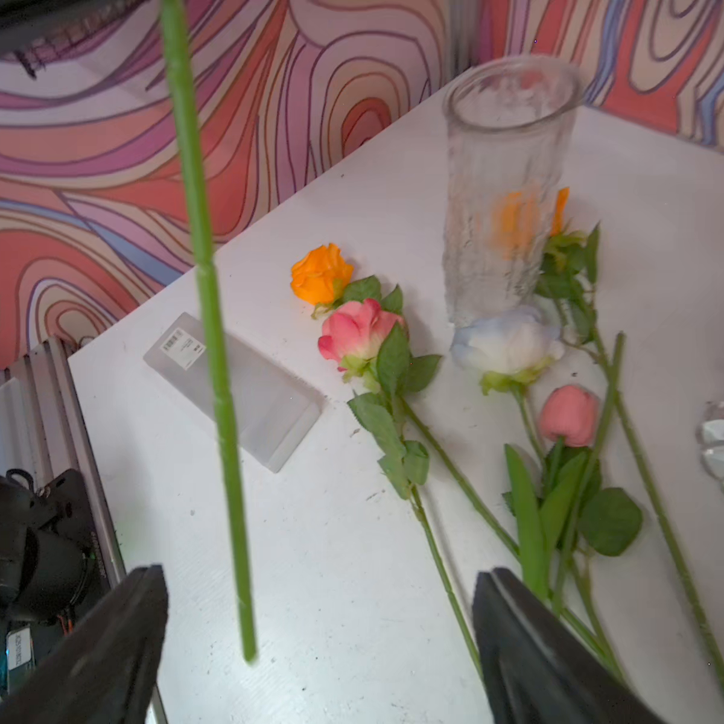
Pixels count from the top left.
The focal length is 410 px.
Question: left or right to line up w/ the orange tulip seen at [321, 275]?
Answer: Left

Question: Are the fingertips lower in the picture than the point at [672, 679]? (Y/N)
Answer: N

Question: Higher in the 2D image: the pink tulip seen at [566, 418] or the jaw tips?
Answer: The pink tulip seen at [566, 418]

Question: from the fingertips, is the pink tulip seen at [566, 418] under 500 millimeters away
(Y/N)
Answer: Y

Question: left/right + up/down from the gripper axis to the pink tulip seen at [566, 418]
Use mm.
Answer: Right by 180 millimeters, down by 86 millimeters

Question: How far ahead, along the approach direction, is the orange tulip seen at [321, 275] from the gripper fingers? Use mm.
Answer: About 355 millimeters

